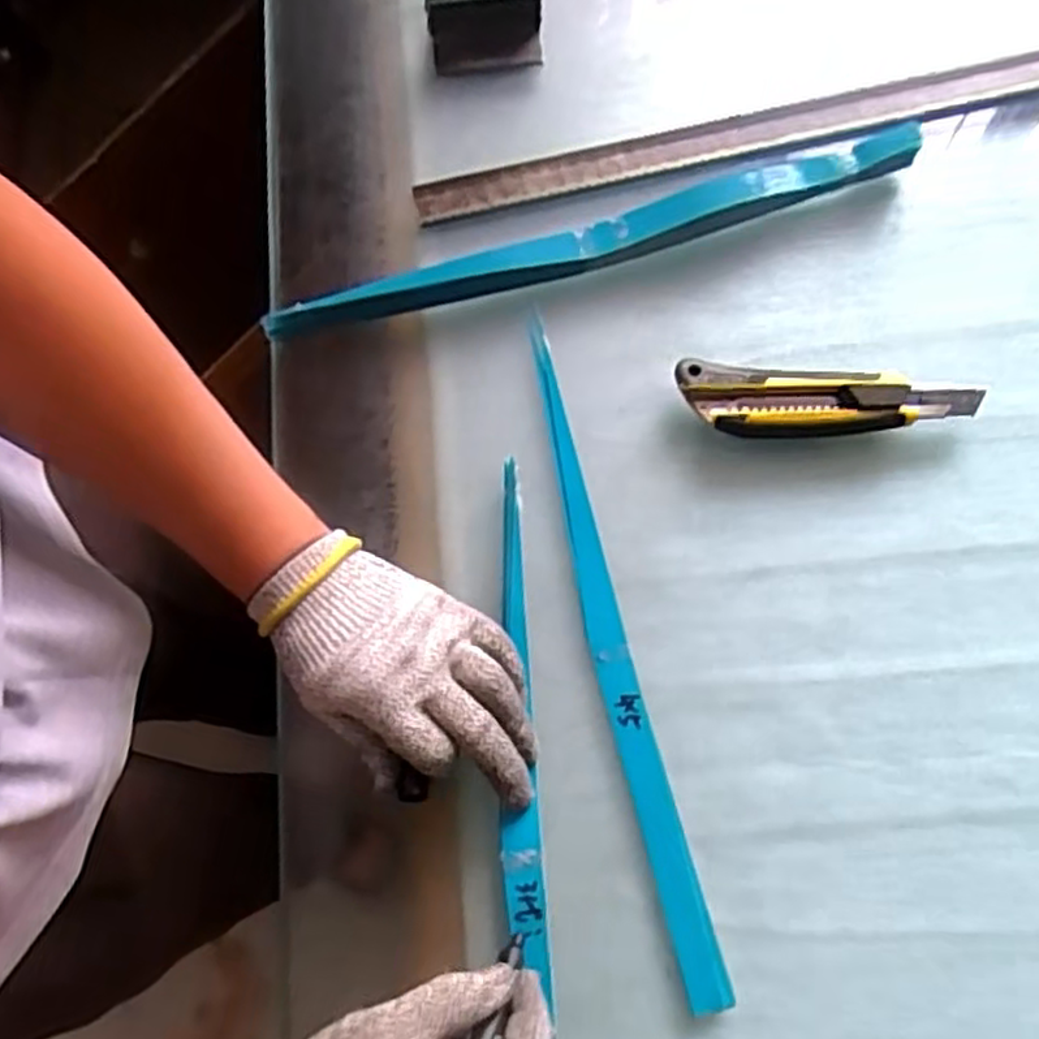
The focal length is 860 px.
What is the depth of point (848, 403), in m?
0.465
